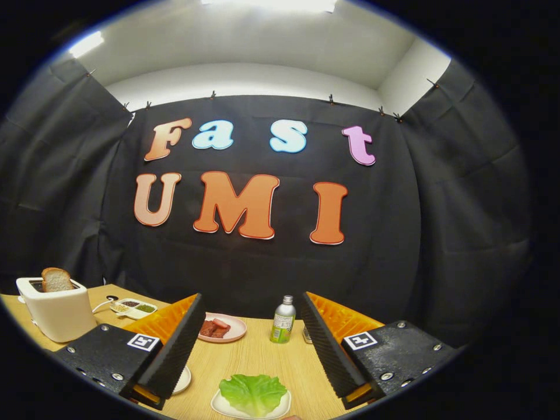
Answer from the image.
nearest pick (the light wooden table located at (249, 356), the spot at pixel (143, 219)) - the light wooden table located at (249, 356)
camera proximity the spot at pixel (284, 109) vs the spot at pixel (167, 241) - the spot at pixel (167, 241)
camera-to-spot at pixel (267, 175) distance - 884 millimetres
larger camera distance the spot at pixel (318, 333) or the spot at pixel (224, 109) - the spot at pixel (224, 109)
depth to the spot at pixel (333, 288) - 781 millimetres
